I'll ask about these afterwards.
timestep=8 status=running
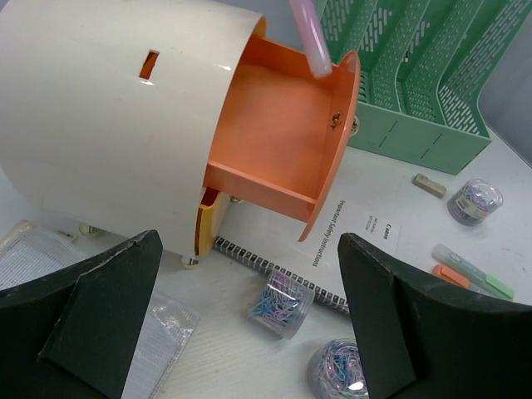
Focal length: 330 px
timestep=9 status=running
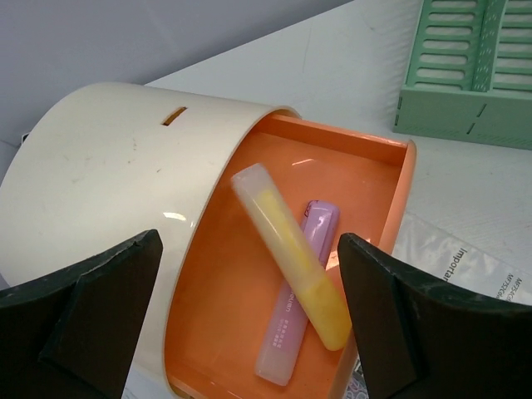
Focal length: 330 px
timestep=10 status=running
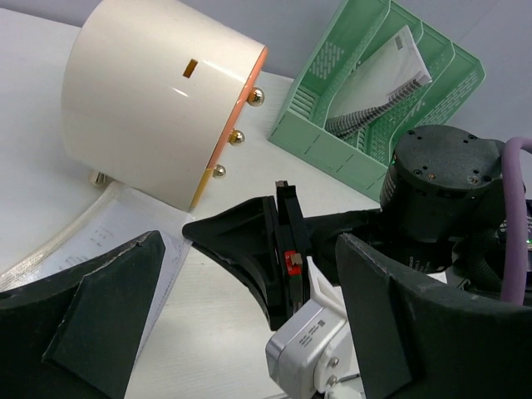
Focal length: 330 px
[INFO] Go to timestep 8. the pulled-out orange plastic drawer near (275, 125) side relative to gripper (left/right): right
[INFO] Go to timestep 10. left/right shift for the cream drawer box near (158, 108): left: 97 millimetres
